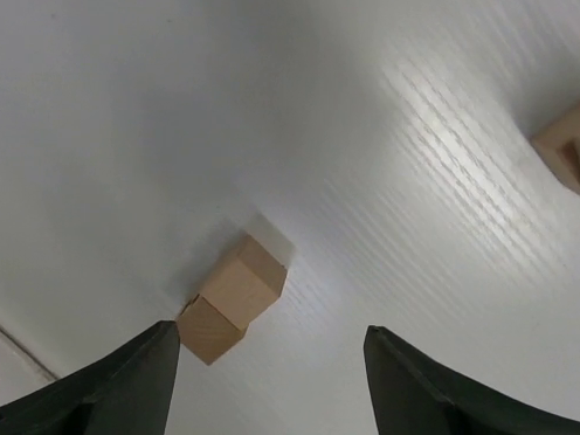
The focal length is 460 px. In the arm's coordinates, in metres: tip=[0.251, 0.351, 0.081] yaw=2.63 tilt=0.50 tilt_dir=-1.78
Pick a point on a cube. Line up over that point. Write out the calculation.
Cube: pixel (552, 143)
Spot straight below the gripper: (298, 238)
Error right in the picture ≈ 0.104 m
Error up in the picture ≈ 0.053 m
Picture right, in the arm's axes = (cos(yaw), sin(yaw)) = (cos(2.63), sin(2.63)) = (-0.872, 0.490)
Picture up, in the arm's axes = (-sin(yaw), cos(yaw)) = (-0.490, -0.872)
Move = error right × picture right + error up × picture up = 0.104 × (-0.872, 0.490) + 0.053 × (-0.490, -0.872) = (-0.117, 0.005) m
Goal = tip + move = (0.251, 0.351) + (-0.117, 0.005) = (0.134, 0.356) m
Distance to move = √((-0.117)² + 0.005²) = 0.117 m
Lined up already (within 0.02 m)? 0.117 ≥ 0.02, so no
